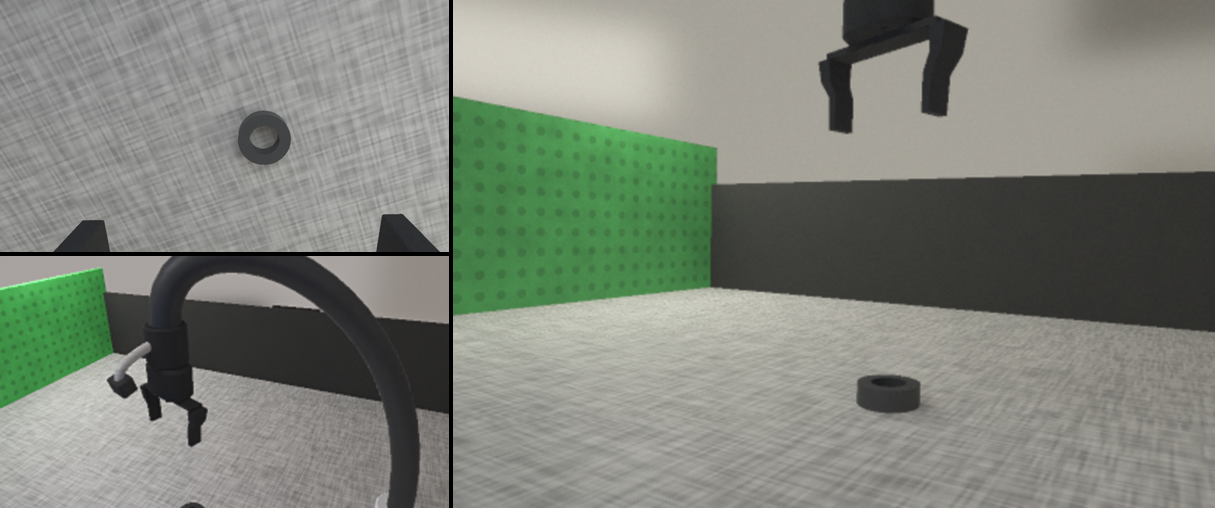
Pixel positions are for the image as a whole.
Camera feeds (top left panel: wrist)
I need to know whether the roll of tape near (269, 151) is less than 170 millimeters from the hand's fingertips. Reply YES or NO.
NO
